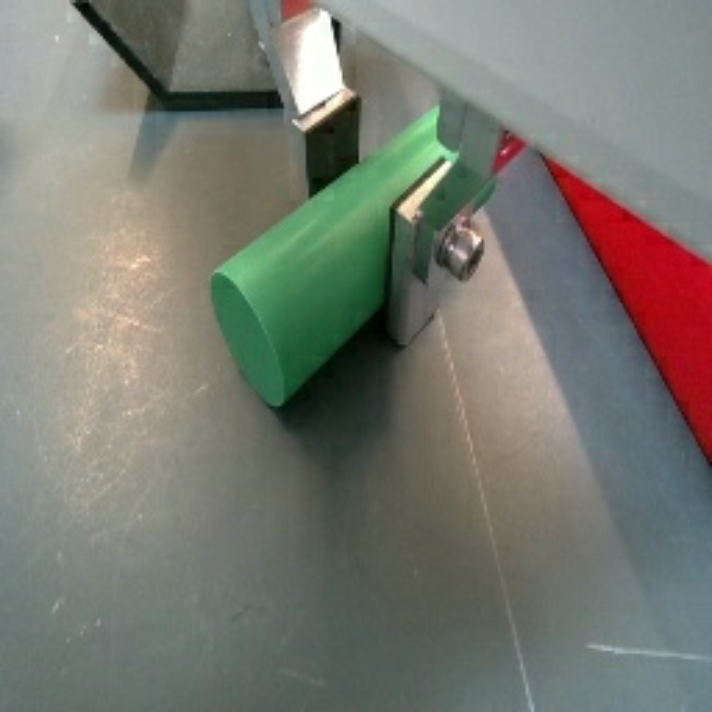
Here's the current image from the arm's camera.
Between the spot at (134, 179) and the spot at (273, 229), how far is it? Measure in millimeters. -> Estimated: 89 millimeters.
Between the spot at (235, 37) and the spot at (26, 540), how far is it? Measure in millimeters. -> Estimated: 193 millimeters.
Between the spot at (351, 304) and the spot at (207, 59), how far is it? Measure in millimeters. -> Estimated: 146 millimeters.
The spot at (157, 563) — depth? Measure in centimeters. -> Its depth is about 10.4 centimeters.
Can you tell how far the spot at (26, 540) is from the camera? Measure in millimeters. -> Its depth is about 105 millimeters.
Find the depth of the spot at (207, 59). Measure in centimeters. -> Roughly 20.6 centimeters from the viewpoint.
